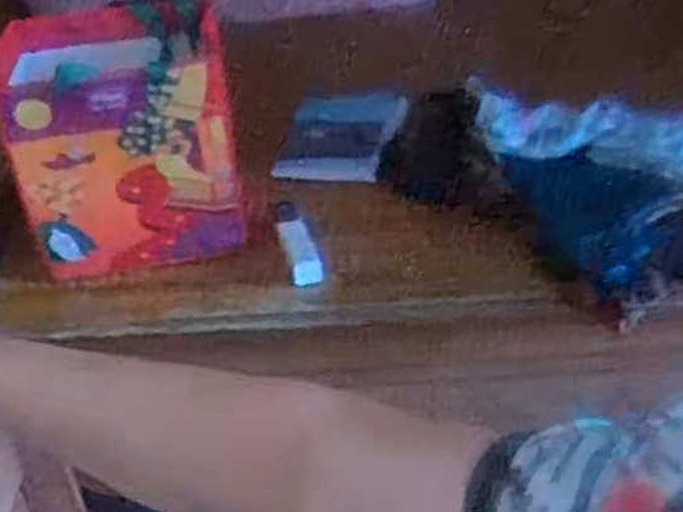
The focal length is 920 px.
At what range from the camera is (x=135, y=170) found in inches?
39.69

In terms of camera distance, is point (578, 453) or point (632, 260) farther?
point (632, 260)

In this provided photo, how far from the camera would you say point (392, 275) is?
1046mm

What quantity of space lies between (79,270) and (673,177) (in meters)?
0.722

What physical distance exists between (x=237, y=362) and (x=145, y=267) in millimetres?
160

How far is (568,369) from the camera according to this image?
1045 millimetres

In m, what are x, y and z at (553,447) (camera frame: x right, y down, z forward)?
(0.080, 0.072, 0.347)

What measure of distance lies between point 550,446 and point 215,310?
2.259 ft

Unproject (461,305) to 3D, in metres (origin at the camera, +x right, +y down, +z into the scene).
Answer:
(0.129, 0.053, 0.987)

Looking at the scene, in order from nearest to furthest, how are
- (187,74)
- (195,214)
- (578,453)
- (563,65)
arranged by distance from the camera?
(578,453) < (187,74) < (195,214) < (563,65)

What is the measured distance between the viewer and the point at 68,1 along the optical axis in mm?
2086

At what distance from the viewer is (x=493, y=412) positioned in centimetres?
110.6

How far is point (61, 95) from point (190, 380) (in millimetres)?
607

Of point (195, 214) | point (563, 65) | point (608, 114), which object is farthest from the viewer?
point (563, 65)

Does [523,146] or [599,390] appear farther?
[523,146]

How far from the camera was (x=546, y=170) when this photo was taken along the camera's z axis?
1159 mm

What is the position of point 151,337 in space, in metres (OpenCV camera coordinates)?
(-0.205, 0.088, 0.990)

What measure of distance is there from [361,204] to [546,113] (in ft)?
0.905

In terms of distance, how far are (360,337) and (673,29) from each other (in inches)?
30.17

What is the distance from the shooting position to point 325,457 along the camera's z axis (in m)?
0.412

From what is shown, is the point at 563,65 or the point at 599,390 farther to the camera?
the point at 563,65

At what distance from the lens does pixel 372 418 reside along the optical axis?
0.429 m

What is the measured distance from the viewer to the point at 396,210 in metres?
1.149
